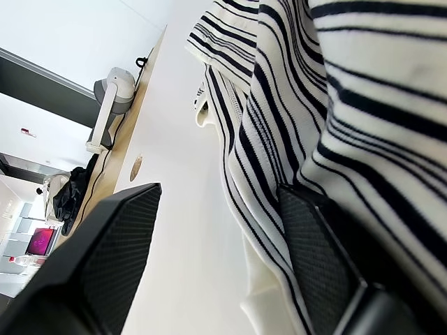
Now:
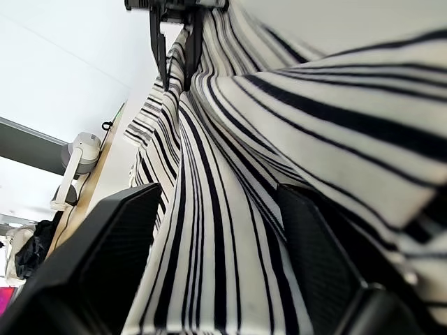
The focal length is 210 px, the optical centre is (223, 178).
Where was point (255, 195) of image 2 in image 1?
moved
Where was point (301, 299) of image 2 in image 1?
on the gripper
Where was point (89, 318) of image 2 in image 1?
on the gripper
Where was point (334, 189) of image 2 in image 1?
moved
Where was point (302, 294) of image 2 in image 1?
on the gripper
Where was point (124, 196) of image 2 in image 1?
on the gripper
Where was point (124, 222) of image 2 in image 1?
on the gripper
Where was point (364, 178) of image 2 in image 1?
out of view
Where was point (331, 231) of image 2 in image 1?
on the gripper
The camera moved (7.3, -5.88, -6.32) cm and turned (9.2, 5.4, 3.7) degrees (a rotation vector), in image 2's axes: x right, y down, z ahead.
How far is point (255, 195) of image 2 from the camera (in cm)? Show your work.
Match in image 1: it moved, so can't triangulate
Depth ≈ 10.3 cm
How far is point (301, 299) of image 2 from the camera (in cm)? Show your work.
Match in image 1: it moves with the camera, so can't triangulate
Depth ≈ 7.3 cm
